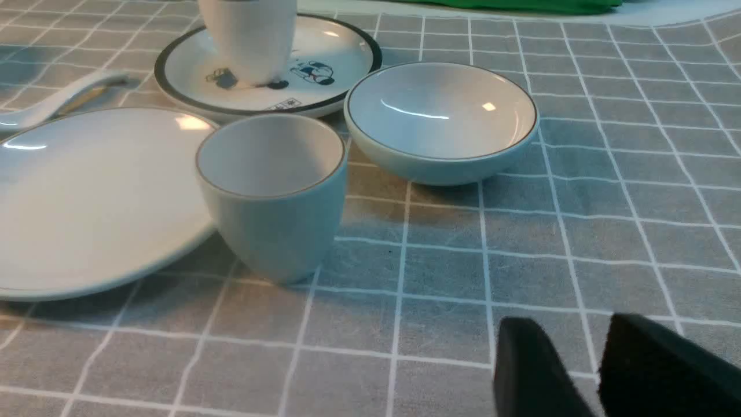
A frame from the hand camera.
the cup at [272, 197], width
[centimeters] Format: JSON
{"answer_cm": 6.6}
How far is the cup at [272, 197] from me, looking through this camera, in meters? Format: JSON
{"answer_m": 0.229}
